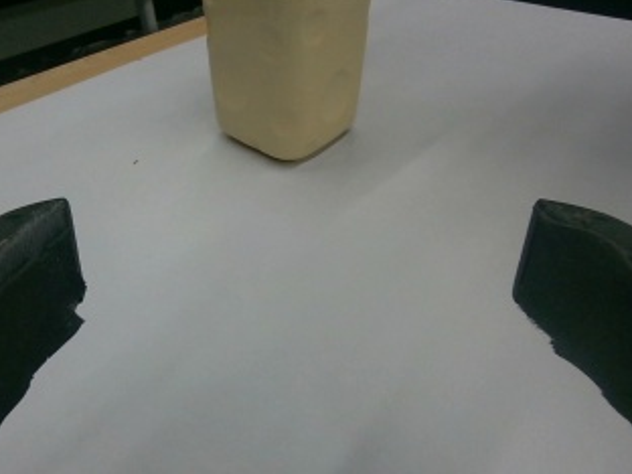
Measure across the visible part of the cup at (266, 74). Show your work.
Physical size ~ 9.7 cm
Endpoints: (211, 74), (361, 74)
Size in pixels = 361 - 211 = 150 px
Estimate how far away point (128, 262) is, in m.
0.239
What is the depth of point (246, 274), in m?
0.232
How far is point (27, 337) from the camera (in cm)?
6.3
